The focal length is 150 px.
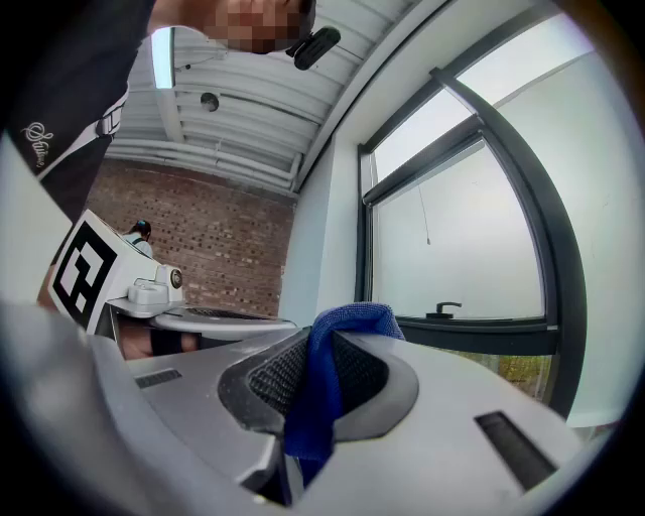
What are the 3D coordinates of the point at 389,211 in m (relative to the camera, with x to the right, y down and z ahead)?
(0.424, -0.287, 0.913)

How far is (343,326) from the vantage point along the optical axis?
0.095 meters

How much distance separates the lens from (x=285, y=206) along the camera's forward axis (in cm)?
203.3

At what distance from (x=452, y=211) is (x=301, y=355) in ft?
2.581

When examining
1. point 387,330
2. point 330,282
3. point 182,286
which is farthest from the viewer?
point 182,286

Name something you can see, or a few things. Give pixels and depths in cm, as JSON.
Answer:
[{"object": "cloth", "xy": [317, 389], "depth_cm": 8.8}]

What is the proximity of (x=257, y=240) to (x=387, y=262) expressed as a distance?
157.1 centimetres

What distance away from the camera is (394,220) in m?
0.866

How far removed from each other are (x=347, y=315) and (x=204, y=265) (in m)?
2.031

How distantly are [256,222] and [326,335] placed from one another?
2.023 metres

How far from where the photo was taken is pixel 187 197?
151.8cm

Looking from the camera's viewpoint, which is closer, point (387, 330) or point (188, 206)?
point (387, 330)

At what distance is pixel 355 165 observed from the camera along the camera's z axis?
3.837 feet

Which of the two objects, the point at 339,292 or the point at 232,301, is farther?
the point at 232,301

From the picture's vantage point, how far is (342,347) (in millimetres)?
85

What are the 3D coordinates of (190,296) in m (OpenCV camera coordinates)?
(-1.547, 0.481, 1.407)

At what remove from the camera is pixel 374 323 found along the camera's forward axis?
9.5cm

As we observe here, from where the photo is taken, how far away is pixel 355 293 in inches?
35.96
